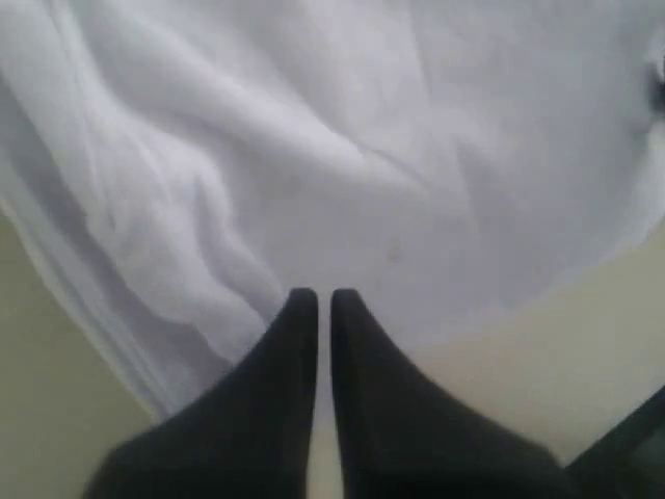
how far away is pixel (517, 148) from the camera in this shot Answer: It's 20.1 cm away.
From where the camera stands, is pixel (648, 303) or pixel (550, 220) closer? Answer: The nearer one is pixel (550, 220).
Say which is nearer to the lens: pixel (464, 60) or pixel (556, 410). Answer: Going with pixel (464, 60).
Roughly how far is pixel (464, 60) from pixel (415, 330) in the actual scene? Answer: Roughly 10.3 cm in a straight line.
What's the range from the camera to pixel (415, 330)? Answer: Somewhere near 20.1 cm.
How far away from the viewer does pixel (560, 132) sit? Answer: It's roughly 20.7 cm from the lens.
